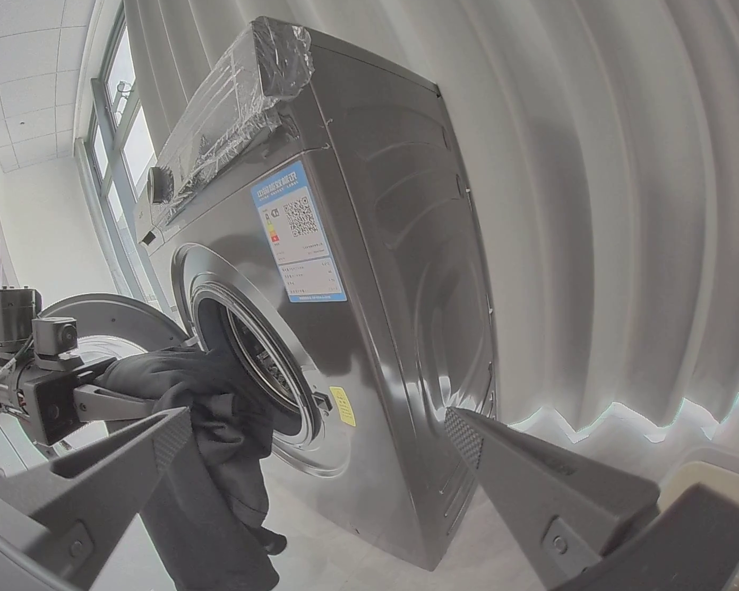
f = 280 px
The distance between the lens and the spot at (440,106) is 42.6 cm.
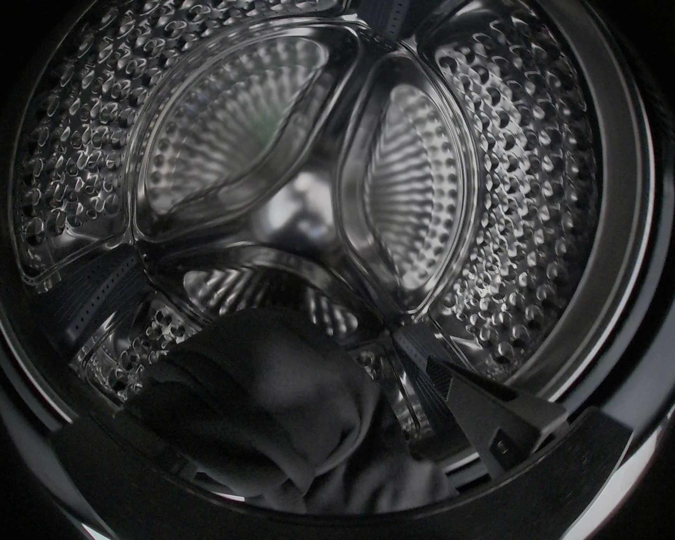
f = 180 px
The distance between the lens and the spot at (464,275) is 25.6 cm.
